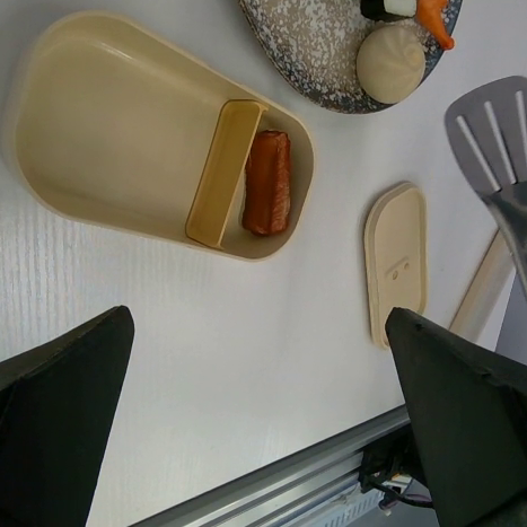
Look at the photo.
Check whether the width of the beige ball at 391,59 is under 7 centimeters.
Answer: Yes.
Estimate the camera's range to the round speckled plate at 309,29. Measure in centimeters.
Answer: ~31.8 centimeters.
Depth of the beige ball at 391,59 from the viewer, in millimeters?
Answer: ~333 millimeters.
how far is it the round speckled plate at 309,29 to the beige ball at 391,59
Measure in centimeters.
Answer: ~6.7 centimeters.
